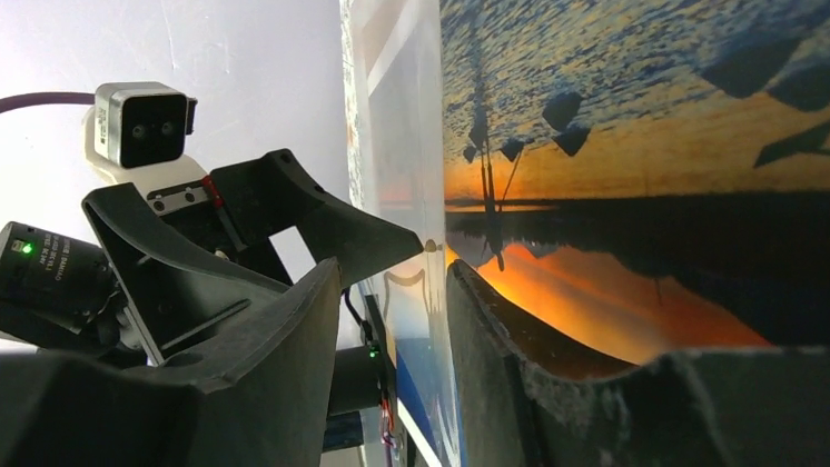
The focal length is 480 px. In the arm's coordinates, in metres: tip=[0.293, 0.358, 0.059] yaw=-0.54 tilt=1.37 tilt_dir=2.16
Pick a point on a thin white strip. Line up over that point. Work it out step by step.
Thin white strip: pixel (418, 439)
Where the gripper would land: (537, 245)
Gap right in the image ≈ -0.119 m
Gap up in the image ≈ -0.237 m
Image right, in the arm's axes = (cos(yaw), sin(yaw)) = (cos(-0.54), sin(-0.54)) = (0.858, -0.514)
Image up, in the arm's axes = (-sin(yaw), cos(yaw)) = (0.514, 0.858)
Move = gap right × image right + gap up × image up = -0.119 × (0.858, -0.514) + (-0.237) × (0.514, 0.858) = (-0.224, -0.142) m
New position = tip + move = (0.293, 0.358) + (-0.224, -0.142) = (0.069, 0.216) m
Distance to move = √((-0.224)² + (-0.142)²) = 0.265 m
Lined up to begin with (within 0.02 m)? 0.265 ≥ 0.02, so no
